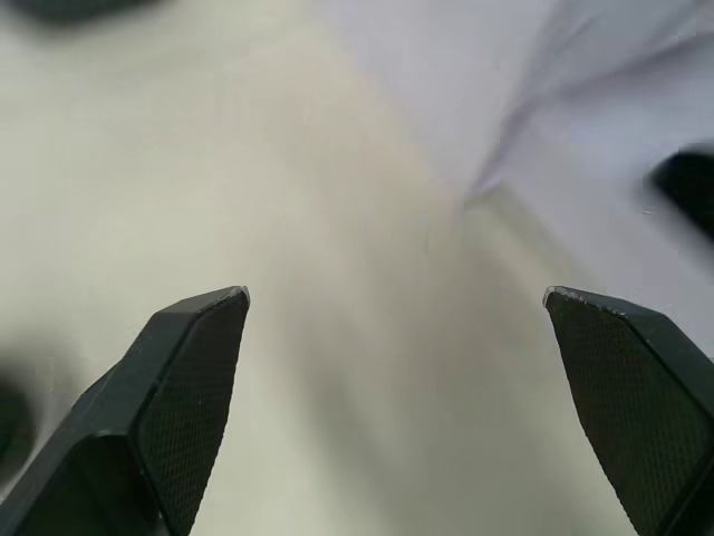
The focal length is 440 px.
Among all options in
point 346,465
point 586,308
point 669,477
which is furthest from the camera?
point 346,465

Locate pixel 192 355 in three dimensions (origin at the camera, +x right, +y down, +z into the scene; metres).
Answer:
(-0.026, 0.014, 0.069)

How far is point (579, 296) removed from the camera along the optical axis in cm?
8.9

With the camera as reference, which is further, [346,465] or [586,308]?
[346,465]

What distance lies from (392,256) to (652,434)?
0.142m

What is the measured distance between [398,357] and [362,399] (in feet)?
0.073

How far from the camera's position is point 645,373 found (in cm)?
6.7

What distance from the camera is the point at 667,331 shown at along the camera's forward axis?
2.78 inches

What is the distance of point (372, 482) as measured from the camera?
15.3cm

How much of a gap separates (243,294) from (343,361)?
0.086 metres

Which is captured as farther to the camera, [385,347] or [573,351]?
[385,347]

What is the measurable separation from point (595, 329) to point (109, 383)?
0.082 m

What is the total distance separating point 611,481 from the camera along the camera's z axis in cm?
7.4

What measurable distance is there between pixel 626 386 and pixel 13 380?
19.5cm

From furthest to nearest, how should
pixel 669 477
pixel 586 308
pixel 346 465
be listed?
pixel 346 465
pixel 586 308
pixel 669 477

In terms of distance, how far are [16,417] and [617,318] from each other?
18.2cm

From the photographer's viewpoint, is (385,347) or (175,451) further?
(385,347)

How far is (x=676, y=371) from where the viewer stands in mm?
62

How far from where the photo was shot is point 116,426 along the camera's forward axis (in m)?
0.054

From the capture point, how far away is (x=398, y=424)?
16.5 cm

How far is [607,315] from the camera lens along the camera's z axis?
7.8 centimetres

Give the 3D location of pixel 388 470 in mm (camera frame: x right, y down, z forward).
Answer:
(11, 73, 156)

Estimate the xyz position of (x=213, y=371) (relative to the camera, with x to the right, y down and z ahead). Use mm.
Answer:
(-26, 19, 78)
